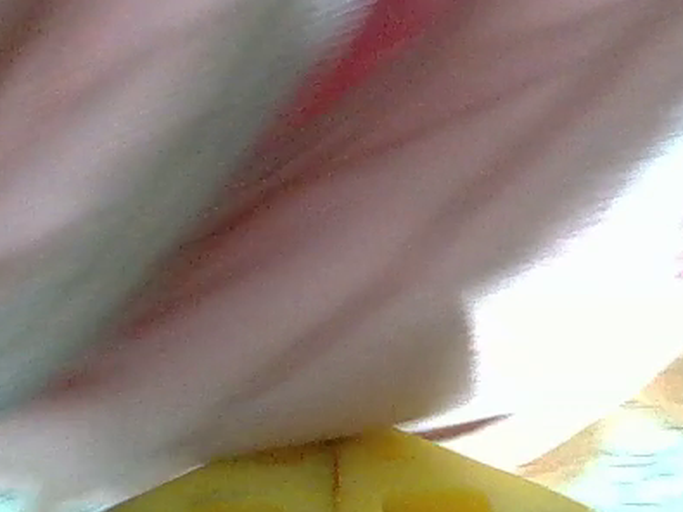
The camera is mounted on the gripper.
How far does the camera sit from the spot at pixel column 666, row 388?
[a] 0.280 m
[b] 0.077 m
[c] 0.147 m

c

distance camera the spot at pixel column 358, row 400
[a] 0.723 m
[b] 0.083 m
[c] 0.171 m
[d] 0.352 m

b

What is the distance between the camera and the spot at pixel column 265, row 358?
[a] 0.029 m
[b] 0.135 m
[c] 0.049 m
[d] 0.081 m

d

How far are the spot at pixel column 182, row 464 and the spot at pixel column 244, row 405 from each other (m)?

0.011 m

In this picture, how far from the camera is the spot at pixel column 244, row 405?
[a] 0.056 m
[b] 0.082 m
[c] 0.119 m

b

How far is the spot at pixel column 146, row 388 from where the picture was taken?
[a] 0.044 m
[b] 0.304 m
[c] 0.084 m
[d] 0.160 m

c

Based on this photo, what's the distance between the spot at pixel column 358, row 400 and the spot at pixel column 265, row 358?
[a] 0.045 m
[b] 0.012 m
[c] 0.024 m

b

